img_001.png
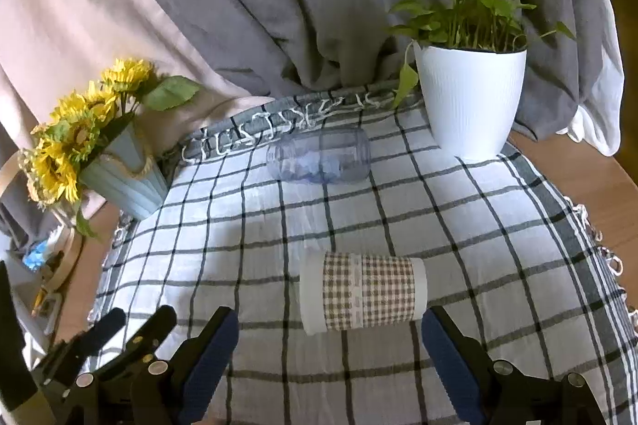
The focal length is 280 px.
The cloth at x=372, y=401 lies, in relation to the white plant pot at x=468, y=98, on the left side of it in the image.
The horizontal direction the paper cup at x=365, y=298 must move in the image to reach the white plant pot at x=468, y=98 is right.
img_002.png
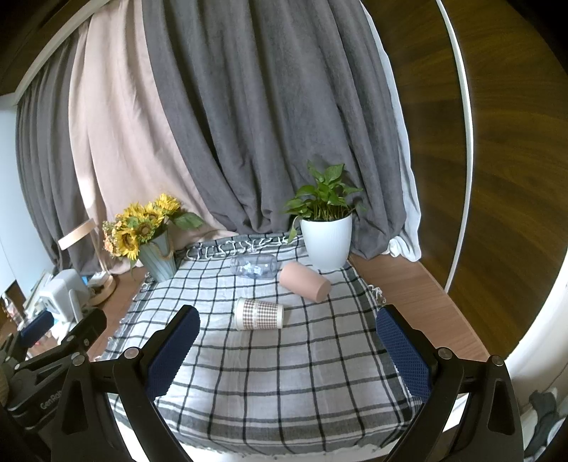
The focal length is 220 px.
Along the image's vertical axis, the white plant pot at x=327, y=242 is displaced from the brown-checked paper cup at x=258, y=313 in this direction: up.
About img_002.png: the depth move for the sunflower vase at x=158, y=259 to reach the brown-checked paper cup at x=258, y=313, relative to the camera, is closer
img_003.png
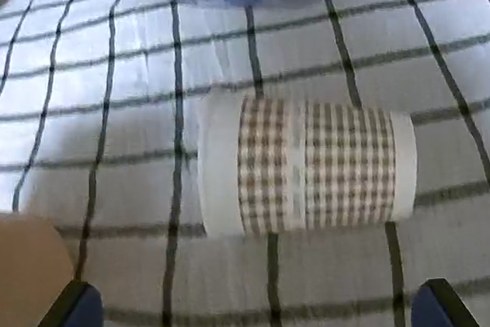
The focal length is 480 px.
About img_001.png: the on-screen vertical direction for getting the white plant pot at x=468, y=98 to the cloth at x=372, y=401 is down
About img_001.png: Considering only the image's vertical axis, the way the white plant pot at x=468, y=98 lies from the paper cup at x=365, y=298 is up.
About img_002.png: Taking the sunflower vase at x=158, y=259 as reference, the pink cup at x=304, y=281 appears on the right side in the photo.
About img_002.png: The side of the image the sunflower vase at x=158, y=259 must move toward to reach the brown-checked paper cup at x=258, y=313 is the right.
